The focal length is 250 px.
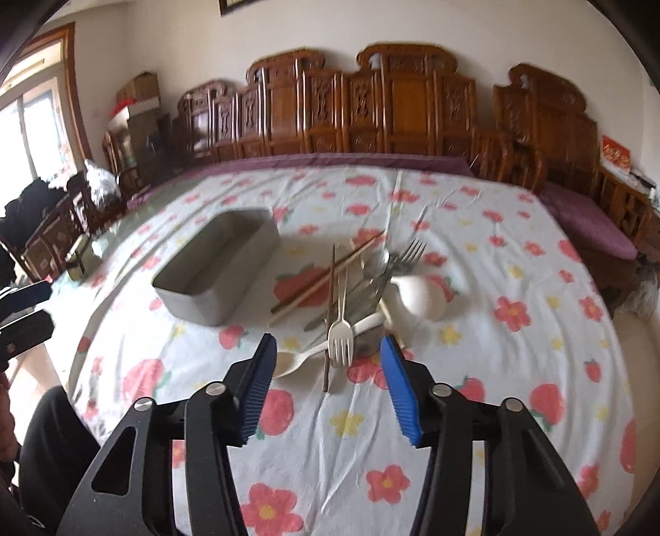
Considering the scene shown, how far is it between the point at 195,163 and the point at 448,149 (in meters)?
1.71

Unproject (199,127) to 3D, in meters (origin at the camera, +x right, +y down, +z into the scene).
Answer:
(-0.944, -1.104, 1.440)

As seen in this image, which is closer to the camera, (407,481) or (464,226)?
(407,481)

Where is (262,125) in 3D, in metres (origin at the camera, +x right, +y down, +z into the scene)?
(-0.400, -0.922, 1.304)

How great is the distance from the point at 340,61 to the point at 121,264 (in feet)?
4.57

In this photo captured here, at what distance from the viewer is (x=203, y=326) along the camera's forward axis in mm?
292

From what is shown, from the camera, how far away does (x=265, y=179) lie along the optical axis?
68.7 centimetres

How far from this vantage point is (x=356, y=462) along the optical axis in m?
0.17

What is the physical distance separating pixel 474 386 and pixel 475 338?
2.28 inches

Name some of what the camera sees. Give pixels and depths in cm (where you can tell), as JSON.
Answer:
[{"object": "large white spoon", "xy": [417, 295], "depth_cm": 26.8}, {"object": "grey rectangular tin", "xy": [194, 305], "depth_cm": 26.4}, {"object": "white plastic fork", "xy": [340, 342], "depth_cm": 24.2}, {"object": "cream spoon", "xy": [289, 363], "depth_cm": 24.3}, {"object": "small box", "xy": [78, 260]}]

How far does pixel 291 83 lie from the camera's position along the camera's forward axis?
3.672 feet

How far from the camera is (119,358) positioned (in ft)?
0.83

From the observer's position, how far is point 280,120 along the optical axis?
125.5cm

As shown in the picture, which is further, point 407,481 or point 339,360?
point 339,360

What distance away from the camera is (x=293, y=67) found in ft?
3.46

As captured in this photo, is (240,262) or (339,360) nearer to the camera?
(339,360)

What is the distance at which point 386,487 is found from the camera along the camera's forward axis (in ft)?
0.48

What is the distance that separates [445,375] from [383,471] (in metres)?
0.11
